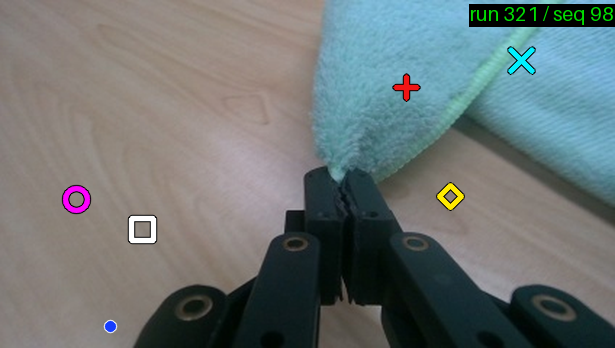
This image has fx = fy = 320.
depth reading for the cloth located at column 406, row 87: 4.3 in
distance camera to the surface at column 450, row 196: 5.0 in
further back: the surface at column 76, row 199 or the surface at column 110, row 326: The surface at column 76, row 199
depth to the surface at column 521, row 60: 4.9 in
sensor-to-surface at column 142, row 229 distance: 5.5 in
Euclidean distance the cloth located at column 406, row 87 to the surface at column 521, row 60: 2.2 in
